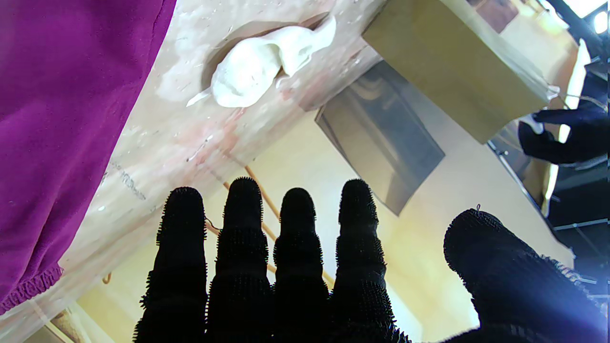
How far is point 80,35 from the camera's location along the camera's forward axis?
99 mm

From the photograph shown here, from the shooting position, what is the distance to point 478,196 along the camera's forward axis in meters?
0.943

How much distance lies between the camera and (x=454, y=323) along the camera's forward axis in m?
0.707

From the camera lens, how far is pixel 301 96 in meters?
0.462

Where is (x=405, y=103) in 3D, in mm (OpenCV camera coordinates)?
(361, -248, 902)

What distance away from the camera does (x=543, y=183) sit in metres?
1.449

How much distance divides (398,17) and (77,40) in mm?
420

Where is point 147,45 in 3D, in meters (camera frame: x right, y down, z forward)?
(-0.073, -0.061, 0.123)

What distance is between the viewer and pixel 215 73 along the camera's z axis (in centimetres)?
18.5

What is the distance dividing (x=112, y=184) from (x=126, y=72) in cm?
12.8

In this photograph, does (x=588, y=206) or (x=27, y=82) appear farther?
(x=588, y=206)

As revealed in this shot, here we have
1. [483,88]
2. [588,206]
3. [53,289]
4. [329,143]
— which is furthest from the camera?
[588,206]

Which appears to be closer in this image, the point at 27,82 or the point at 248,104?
the point at 27,82

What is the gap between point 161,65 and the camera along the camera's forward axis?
0.150 metres

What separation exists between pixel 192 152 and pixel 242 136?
0.109 metres

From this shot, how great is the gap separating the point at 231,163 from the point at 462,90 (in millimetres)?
399

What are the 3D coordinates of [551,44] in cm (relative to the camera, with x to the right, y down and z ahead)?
(203.3, -106.0, 208.0)

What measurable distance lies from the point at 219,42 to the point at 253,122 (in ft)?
0.665

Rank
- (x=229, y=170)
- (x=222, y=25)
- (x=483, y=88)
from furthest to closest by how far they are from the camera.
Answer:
(x=229, y=170), (x=483, y=88), (x=222, y=25)

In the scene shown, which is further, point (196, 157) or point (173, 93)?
point (196, 157)

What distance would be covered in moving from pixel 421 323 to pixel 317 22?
735 millimetres

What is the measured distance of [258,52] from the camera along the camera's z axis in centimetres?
19.5

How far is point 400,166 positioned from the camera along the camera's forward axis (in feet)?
2.726
